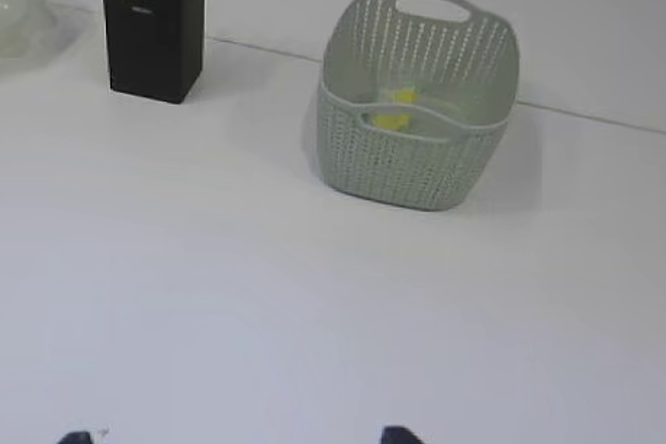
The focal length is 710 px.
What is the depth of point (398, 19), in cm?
67.5
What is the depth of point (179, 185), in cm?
60.5
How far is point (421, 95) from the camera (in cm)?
71.0
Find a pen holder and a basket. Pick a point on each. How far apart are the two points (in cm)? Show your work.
Pen holder: pixel (154, 29), depth ~ 64.0 cm
Basket: pixel (418, 89), depth ~ 71.0 cm
Gap in the image plane ~ 25.6 cm
Depth gap = 71.0 - 64.0 = 7.0 cm
Distance = sqrt(gap in the image plane**2 + depth gap**2) = sqrt(25.6**2 + 7.0**2) = 26.5 cm
